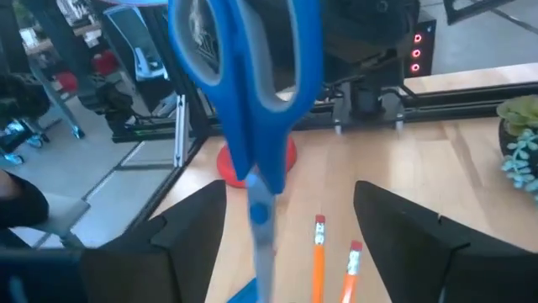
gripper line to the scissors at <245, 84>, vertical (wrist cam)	Up 0.04 m
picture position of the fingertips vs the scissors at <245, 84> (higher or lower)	Lower
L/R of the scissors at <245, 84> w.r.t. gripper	Left
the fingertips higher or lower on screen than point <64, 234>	Higher
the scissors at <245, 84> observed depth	0.10 m
